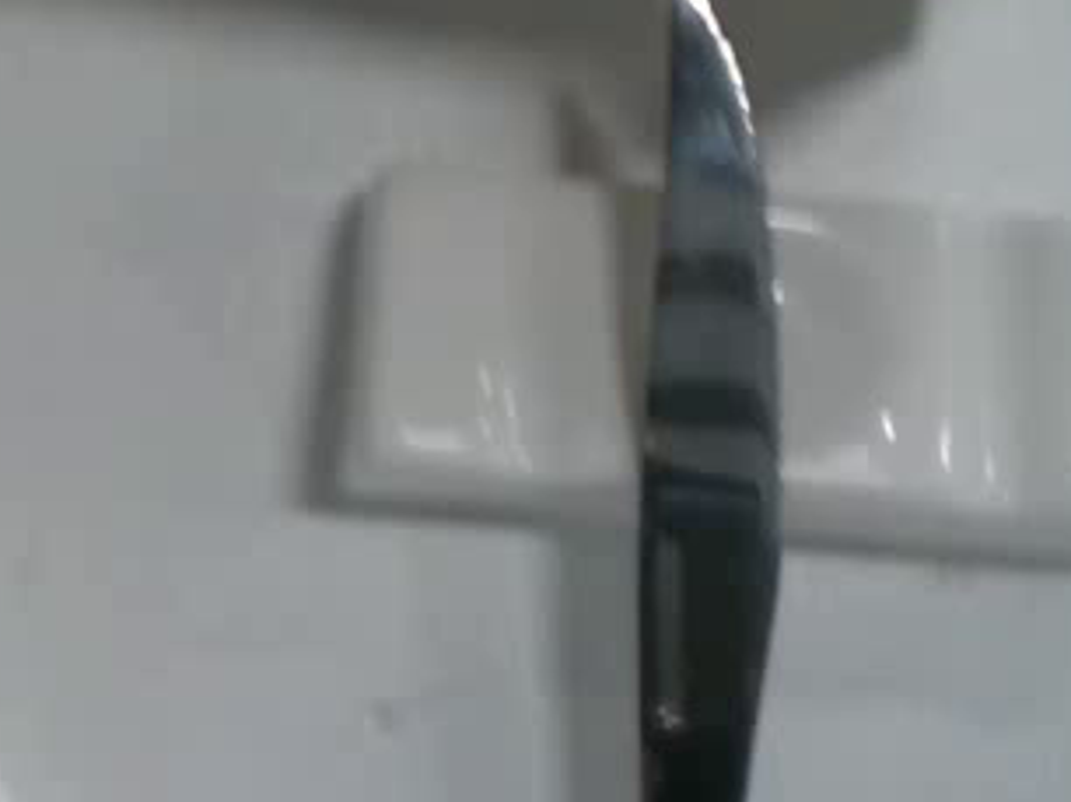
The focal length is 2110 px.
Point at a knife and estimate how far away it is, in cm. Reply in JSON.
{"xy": [708, 562], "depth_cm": 26.0}
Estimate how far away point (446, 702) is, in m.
0.27
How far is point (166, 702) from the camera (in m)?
0.27
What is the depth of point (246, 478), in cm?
27.3
